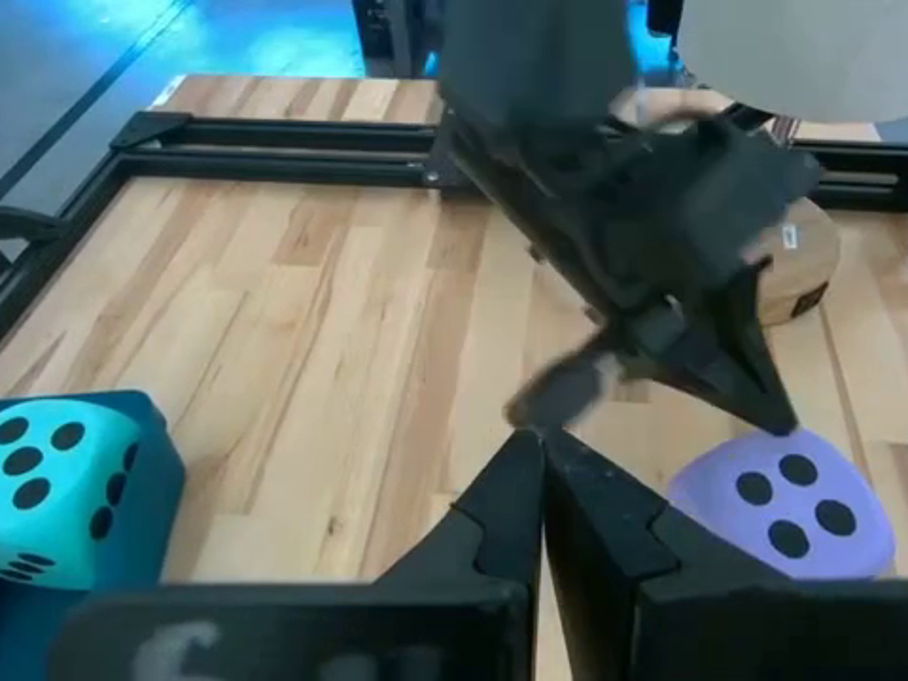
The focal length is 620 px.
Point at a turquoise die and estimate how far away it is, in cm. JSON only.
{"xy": [29, 485], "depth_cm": 29.9}
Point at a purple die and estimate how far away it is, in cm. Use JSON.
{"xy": [774, 490], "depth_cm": 28.5}
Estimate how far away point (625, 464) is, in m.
0.384
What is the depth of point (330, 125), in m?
0.603
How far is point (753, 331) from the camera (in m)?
0.272
